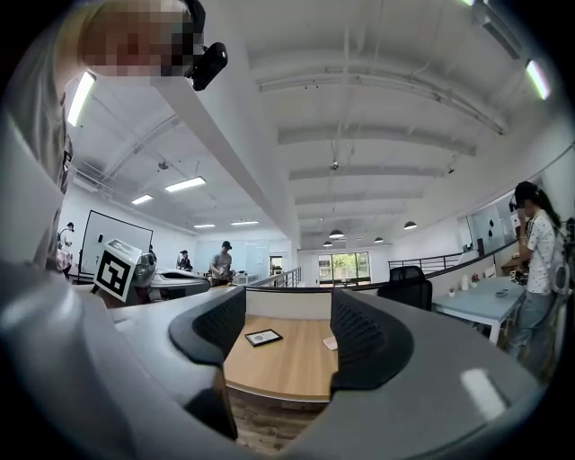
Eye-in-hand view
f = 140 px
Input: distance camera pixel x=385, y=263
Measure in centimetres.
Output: 585.4
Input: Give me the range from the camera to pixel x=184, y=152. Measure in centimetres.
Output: 255.3
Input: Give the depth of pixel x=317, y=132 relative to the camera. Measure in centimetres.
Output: 234.6
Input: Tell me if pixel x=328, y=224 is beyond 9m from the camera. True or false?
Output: False.
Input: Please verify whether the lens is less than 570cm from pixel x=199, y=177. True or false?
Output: True.
